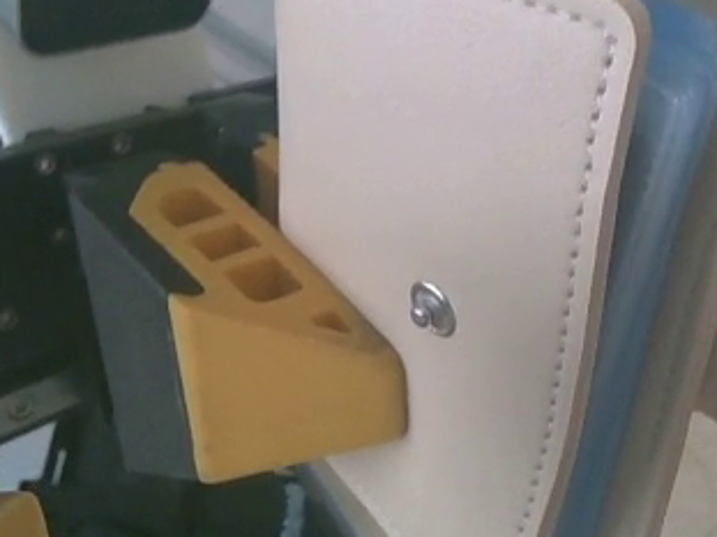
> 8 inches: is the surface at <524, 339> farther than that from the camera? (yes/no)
no
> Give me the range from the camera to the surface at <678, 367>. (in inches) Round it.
around 4 inches
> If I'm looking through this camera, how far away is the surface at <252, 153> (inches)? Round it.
around 7 inches
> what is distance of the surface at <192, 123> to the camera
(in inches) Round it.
around 8 inches
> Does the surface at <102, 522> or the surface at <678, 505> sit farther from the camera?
the surface at <102, 522>
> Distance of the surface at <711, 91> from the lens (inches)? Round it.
around 4 inches
